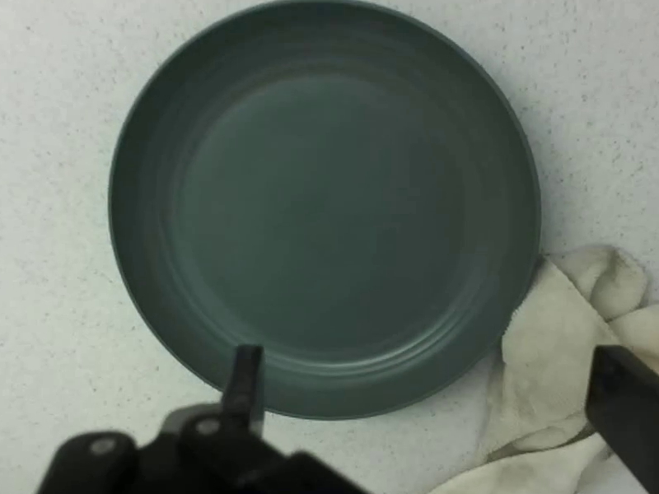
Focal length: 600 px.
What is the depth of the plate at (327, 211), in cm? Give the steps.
Real span ≈ 25.3 cm
Edge pixels: (109, 208), (539, 208)
Span in the image = 539 - 109 = 430 px
Depth = focal length × real span / span in the image = 600 × 25.3 / 430 = 35.3 cm
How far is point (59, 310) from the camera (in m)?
0.43
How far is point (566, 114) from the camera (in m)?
0.34
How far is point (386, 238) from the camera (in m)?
0.38
